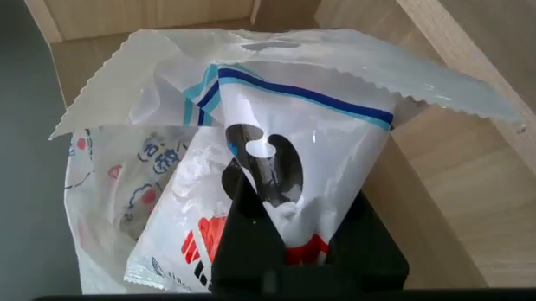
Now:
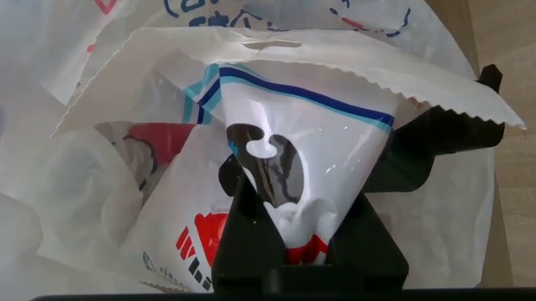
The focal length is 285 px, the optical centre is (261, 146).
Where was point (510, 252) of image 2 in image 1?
[434, 202]
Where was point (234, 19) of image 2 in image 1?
[176, 148]
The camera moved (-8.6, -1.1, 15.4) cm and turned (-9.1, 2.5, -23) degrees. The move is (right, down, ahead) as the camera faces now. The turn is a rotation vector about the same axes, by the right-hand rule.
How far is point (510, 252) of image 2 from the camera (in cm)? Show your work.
Same point in image 1: (434, 202)
Lens distortion: small
Corrected for the turn = (434, 202) rotated by (9.1, -2.5, 23) degrees = (387, 213)
Shift in x = 387 − 510 = -123 px
Pixels from centre = 387 − 261 = 126 px
Depth = (focal length × move right − pixels from centre × move ahead) ÷ shift = (285 × (-8.6) − 126 × 15.4) ÷ (-123) = (-2451 − 1940.4) ÷ (-123) = -4391.4 ÷ (-123) = 35.7 cm
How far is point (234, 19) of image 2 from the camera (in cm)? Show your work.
Same point in image 1: (176, 148)
Lens distortion: small
Corrected for the turn = (176, 148) rotated by (9.1, -2.5, 23) degrees = (176, 66)
Shift in x = 176 − 234 = -58 px
Pixels from centre = 176 − 261 = -85 px
Depth = (focal length × move right − pixels from centre × move ahead) ÷ shift = (285 × (-8.6) − (-85) × 15.4) ÷ (-58) = (-2451 − (-1309)) ÷ (-58) = -1142 ÷ (-58) = 19.7 cm
